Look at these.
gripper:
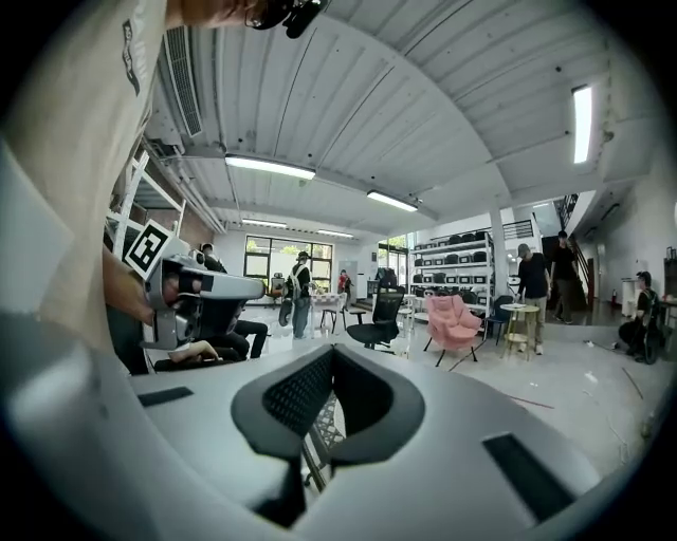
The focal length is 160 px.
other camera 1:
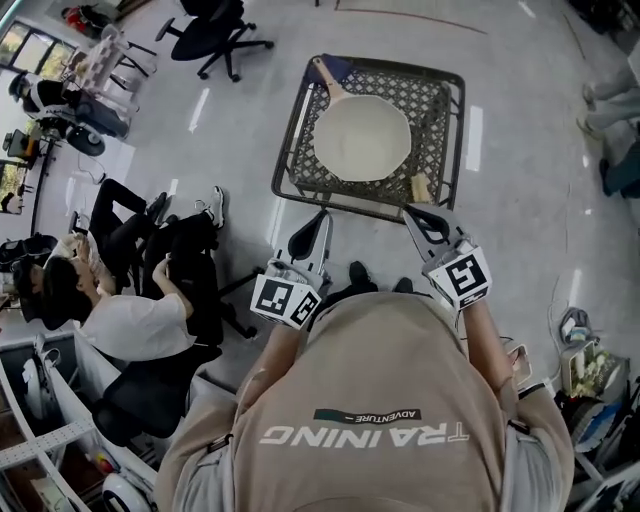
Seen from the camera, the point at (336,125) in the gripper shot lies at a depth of 1.55 m.
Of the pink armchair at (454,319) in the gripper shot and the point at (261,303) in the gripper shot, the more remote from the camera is the point at (261,303) in the gripper shot.
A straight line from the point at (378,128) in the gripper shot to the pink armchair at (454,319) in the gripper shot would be 2.81 m long.
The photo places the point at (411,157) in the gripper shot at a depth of 1.96 m.
